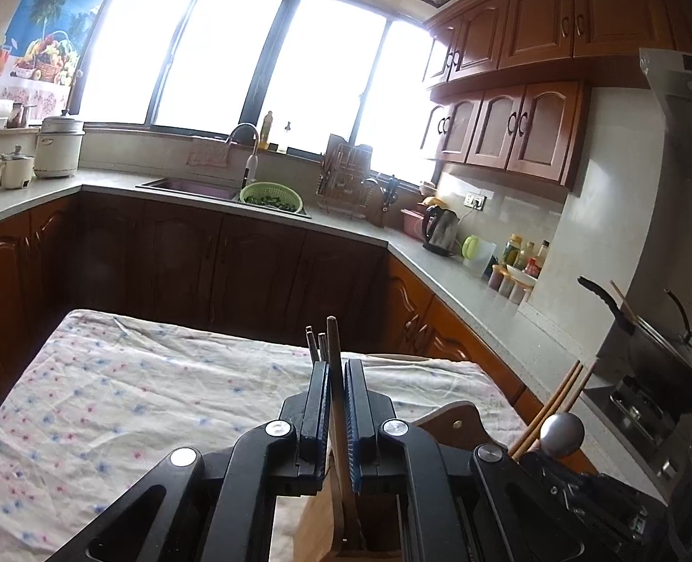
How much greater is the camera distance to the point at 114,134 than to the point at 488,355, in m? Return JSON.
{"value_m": 0.63}
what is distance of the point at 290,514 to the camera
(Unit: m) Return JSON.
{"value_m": 0.22}
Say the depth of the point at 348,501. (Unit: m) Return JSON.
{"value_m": 0.14}
